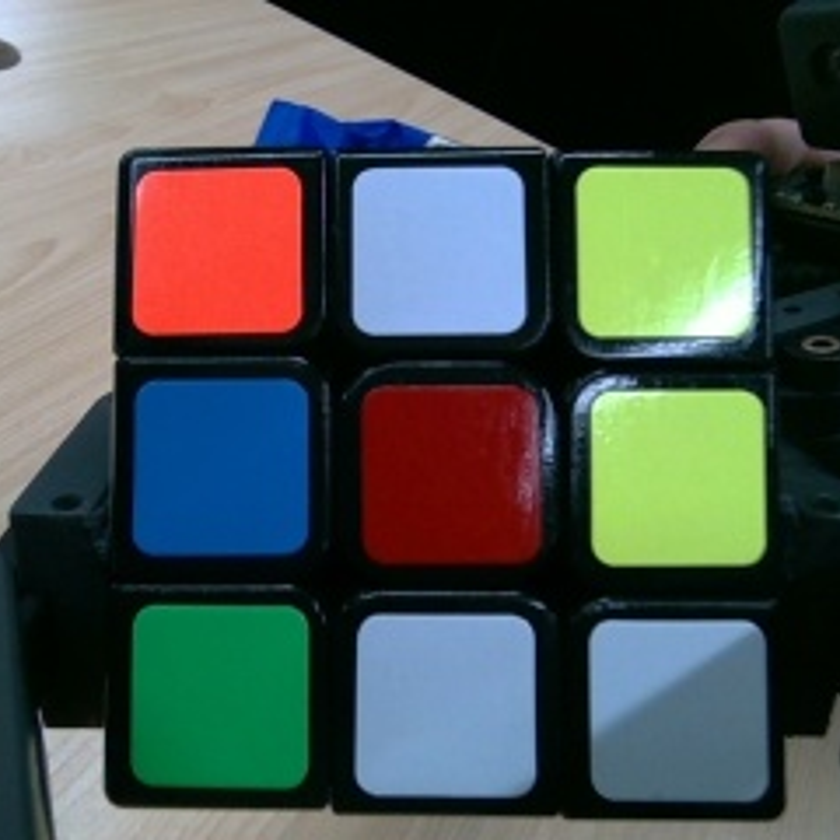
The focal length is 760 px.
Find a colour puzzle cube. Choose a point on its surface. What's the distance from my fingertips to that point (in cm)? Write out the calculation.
Where the fingertips would meet: pixel (392, 433), depth ≈ 11.2 cm
Colour puzzle cube: pixel (446, 533), depth ≈ 7.0 cm
Ahead = object depth − fingertip depth = 7.0 − 11.2 = -4.2 cm
Right of the fingertips ≈ 0.1 cm
Down from the fingertips ≈ 0.8 cm
Straight-line distance = √(ahead² + right² + down²) = √((-4.2)² + 0.1² + 0.8²) = 4.3 cm
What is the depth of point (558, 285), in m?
0.07
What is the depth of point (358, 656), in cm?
6.9
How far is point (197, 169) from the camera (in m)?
0.07
